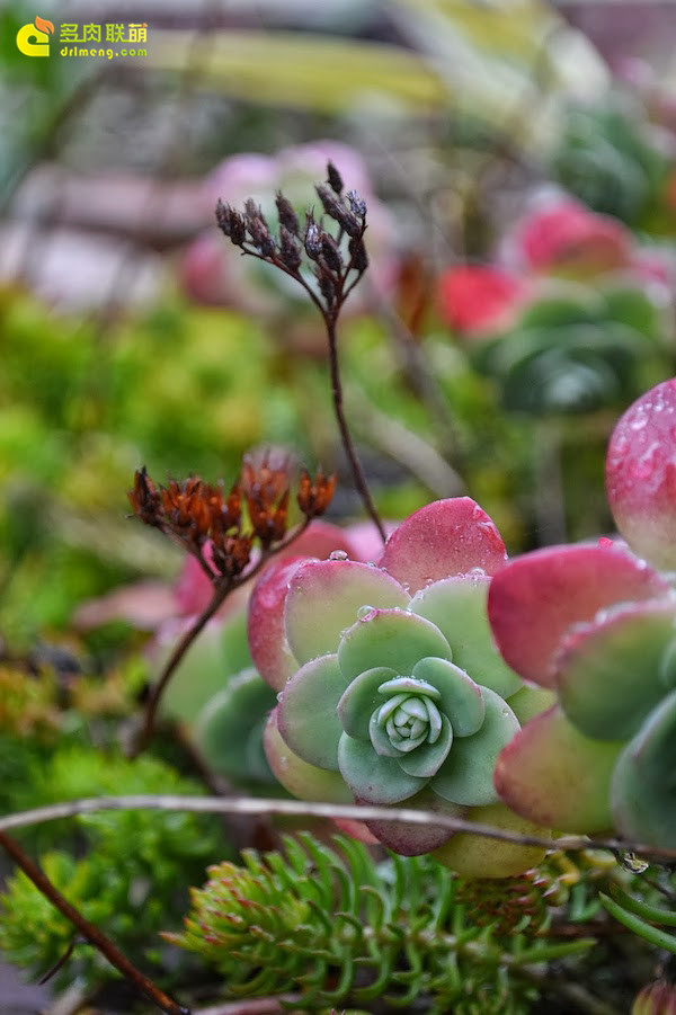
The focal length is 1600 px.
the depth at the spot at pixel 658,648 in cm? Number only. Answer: 22.9
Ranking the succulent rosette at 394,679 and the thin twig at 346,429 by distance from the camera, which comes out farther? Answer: thin twig
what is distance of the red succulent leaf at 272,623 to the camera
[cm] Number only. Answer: 27.4
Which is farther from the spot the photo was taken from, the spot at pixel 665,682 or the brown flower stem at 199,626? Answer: brown flower stem at 199,626
